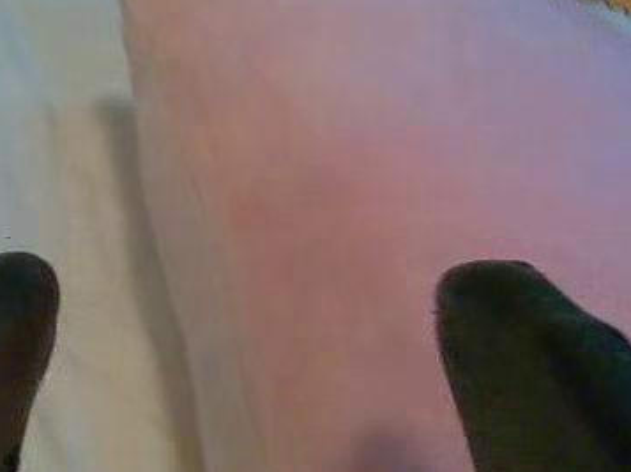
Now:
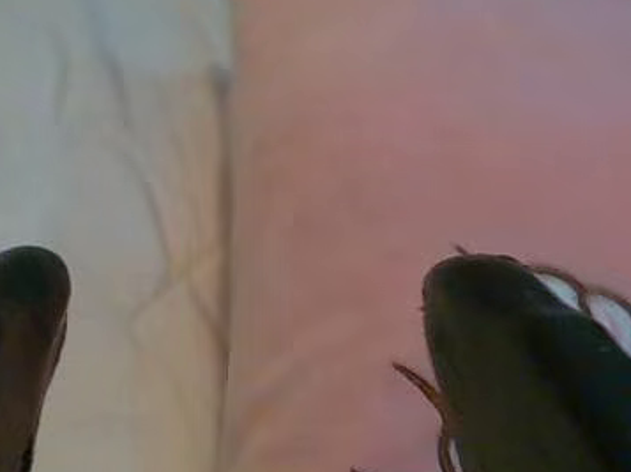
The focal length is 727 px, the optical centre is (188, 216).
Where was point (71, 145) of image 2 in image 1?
hidden
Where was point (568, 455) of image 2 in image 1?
on the gripper
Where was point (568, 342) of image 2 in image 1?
on the gripper
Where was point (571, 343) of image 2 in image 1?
on the gripper
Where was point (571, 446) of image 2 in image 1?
on the gripper
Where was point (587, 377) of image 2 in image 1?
on the gripper
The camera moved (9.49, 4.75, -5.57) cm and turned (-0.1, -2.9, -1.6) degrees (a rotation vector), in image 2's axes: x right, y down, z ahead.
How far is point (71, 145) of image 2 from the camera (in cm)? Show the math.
Same point in image 1: hidden, so can't triangulate
Estimated depth ≈ 41.0 cm
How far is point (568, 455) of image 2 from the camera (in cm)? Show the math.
Same point in image 1: it moves with the camera, so can't triangulate
Estimated depth ≈ 6.8 cm
